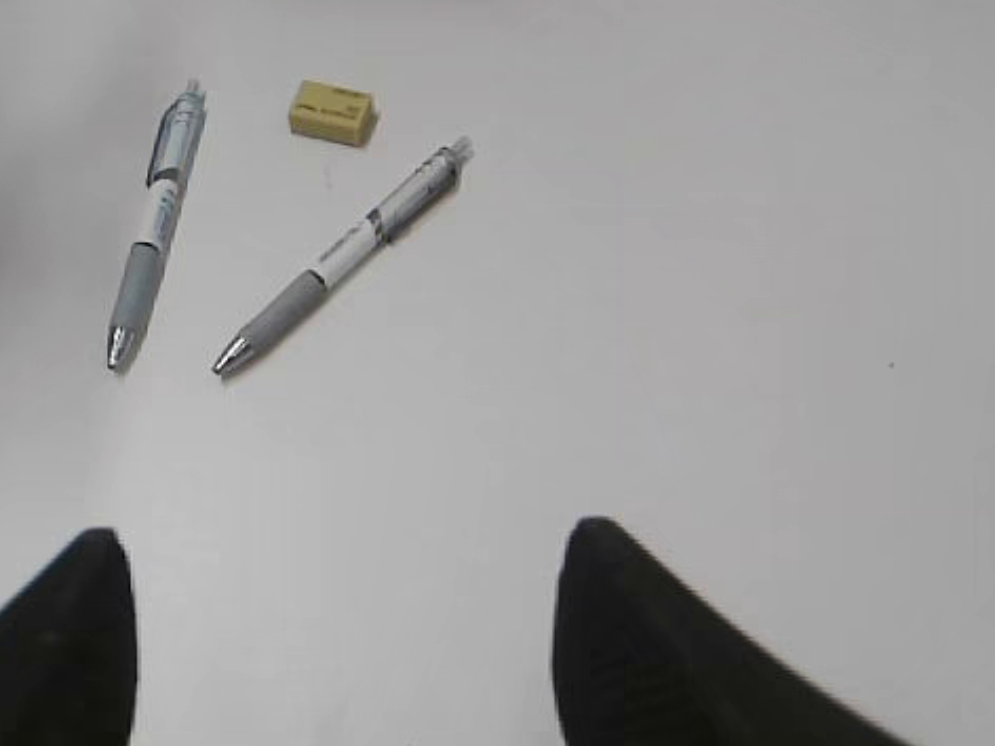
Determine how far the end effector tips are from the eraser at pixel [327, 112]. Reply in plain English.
Straight-line range from the fingertips to the eraser at pixel [327, 112]: 13.5 in.

